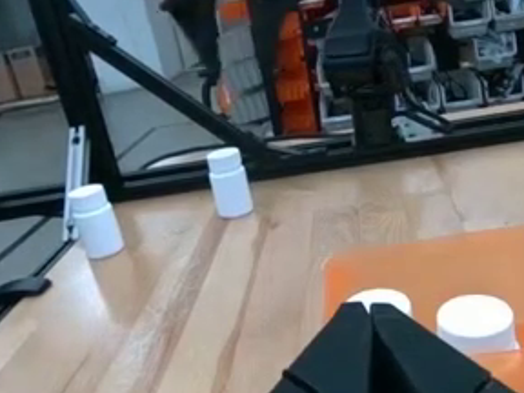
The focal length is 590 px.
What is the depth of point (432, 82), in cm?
236.9
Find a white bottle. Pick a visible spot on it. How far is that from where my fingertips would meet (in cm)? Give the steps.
Where the fingertips would meet: at (363, 324), depth ≈ 10.9 cm
White bottle: at (99, 231), depth ≈ 60.6 cm
Forward = object depth − fingertip depth = 60.6 − 10.9 = 49.7 cm
Right of the fingertips ≈ -22.5 cm
Down from the fingertips ≈ -1.1 cm
Total distance = √(forward² + right² + down²) = √(49.7² + (-22.5)² + (-1.1)²) = 54.6 cm
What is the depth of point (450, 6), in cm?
225.1
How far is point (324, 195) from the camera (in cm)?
66.9
